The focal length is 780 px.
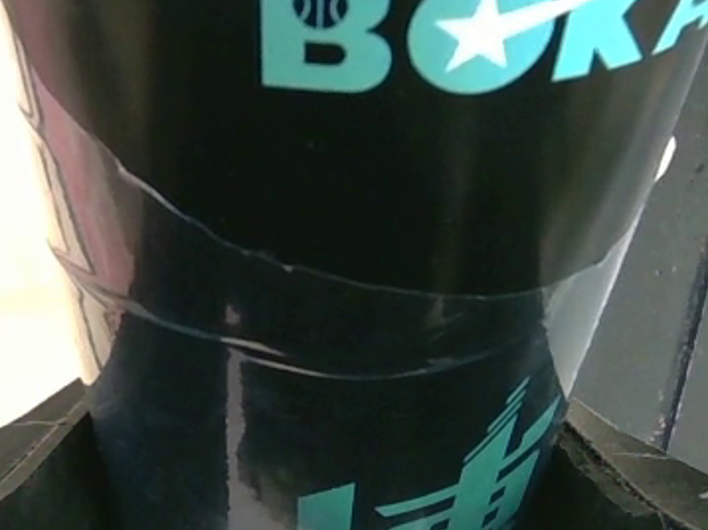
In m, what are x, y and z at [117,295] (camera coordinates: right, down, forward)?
(-0.023, 0.003, 0.074)

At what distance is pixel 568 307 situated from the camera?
0.080m

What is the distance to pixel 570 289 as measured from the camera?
0.254ft

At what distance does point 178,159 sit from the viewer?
6.0cm

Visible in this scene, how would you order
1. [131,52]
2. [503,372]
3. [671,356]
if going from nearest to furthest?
[131,52] → [503,372] → [671,356]

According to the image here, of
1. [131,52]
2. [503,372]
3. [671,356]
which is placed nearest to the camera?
[131,52]

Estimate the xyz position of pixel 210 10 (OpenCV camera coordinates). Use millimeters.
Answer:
(-10, -17, 53)

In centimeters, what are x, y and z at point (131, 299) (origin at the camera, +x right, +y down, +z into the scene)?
(-2.1, 0.3, 7.3)

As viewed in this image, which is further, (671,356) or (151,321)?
(671,356)

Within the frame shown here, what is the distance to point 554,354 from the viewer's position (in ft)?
0.276

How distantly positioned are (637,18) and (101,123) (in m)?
0.042

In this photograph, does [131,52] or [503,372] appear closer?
[131,52]

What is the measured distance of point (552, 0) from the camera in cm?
5.4

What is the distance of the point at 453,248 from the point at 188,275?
2.3cm

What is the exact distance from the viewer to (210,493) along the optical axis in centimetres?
8.8

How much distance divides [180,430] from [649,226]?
0.349 meters

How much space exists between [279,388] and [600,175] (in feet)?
0.114

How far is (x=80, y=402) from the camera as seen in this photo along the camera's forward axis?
116 millimetres

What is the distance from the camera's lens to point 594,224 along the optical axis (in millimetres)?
73

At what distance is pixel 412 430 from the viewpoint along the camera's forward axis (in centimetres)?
7.9

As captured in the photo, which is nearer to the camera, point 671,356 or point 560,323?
point 560,323

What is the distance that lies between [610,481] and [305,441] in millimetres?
38

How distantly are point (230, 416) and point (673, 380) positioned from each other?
13.51 inches
